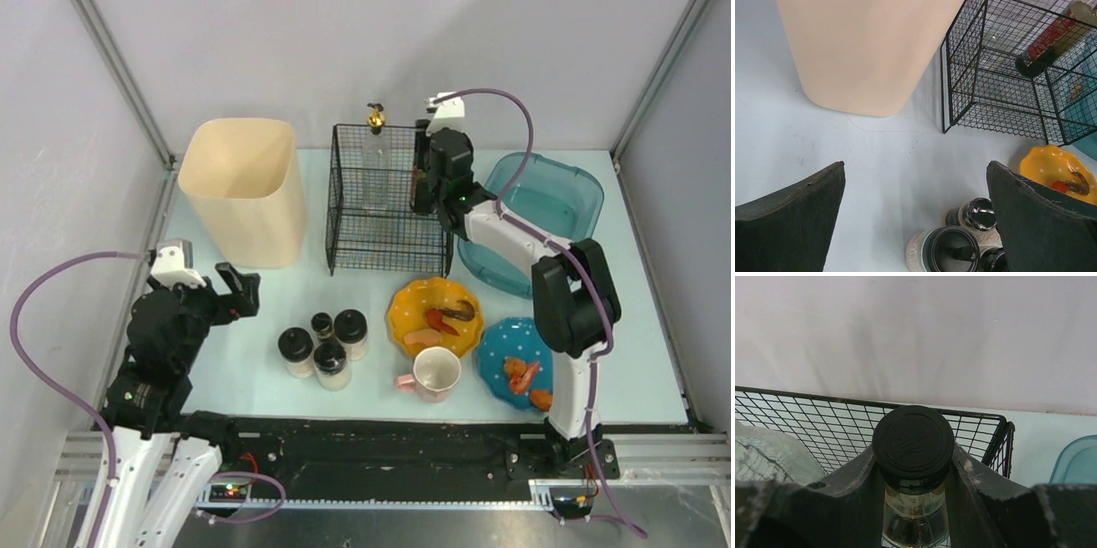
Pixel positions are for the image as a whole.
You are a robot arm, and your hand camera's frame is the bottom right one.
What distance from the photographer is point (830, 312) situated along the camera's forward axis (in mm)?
325

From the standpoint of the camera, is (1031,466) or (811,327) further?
(1031,466)

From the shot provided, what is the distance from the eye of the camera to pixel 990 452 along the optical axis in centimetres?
20.0

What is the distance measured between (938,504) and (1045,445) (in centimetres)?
35.4

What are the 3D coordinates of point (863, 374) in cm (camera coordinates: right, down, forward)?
(-8.8, -6.4, 41.5)

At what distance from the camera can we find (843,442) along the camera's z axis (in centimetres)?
40.7

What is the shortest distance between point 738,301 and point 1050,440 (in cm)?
52.0

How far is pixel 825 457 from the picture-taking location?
1.278 feet

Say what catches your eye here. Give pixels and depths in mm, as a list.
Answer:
- black cap [913,440]: 99 mm

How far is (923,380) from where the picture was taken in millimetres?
415

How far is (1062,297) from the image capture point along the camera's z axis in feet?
0.926

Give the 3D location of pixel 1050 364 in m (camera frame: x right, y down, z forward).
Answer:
(0.203, -0.071, 0.365)

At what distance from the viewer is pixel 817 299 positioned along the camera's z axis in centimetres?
31.1

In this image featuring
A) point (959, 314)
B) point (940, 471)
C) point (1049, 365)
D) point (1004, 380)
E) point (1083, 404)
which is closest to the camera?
point (940, 471)

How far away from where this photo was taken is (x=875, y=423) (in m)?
0.431

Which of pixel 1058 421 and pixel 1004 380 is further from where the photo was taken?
pixel 1058 421

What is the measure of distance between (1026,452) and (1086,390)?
144 millimetres

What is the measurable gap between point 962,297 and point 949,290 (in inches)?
0.74
